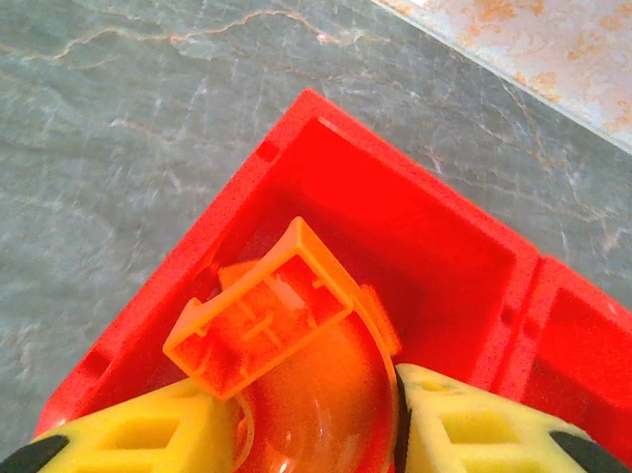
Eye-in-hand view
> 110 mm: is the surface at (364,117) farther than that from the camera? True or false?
True.
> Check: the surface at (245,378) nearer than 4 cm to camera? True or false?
False.
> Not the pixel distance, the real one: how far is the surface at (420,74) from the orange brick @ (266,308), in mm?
Approximately 267 mm.
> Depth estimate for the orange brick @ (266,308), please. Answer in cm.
Approximately 6.9 cm.
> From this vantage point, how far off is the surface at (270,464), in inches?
Approximately 3.2 in.
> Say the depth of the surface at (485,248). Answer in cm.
Approximately 17.2 cm.
